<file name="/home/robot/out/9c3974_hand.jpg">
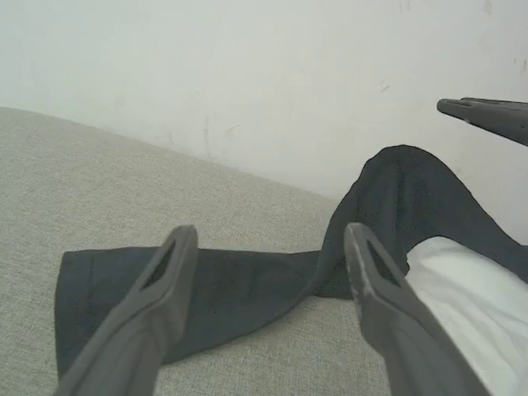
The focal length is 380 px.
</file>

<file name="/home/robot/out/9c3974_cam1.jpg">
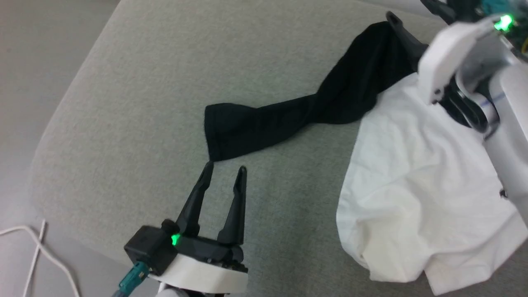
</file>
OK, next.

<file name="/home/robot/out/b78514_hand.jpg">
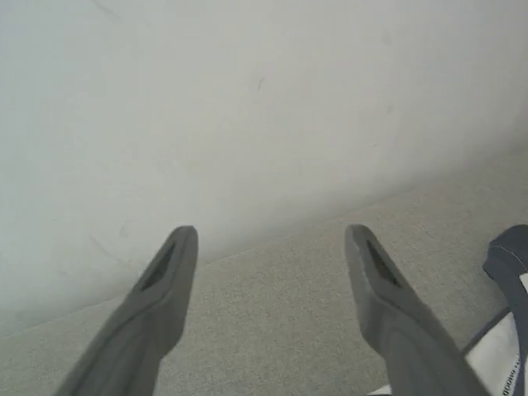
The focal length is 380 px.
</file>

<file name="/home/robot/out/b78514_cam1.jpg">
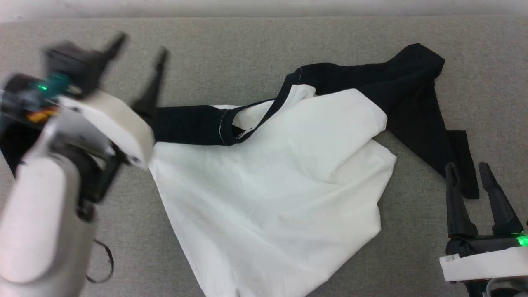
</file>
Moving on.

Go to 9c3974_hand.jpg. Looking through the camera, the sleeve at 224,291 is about 247 mm away.
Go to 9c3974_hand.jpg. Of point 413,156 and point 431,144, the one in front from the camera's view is point 413,156.
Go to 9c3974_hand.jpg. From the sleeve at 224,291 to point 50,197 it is 177 mm.
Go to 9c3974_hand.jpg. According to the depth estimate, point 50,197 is 320 mm from the camera.
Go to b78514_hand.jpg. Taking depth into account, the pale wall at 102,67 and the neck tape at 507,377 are 398 mm apart.
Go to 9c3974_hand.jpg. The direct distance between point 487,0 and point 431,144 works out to 200 mm.
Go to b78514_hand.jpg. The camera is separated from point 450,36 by 405 mm.
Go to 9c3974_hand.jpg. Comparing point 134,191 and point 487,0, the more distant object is point 487,0.
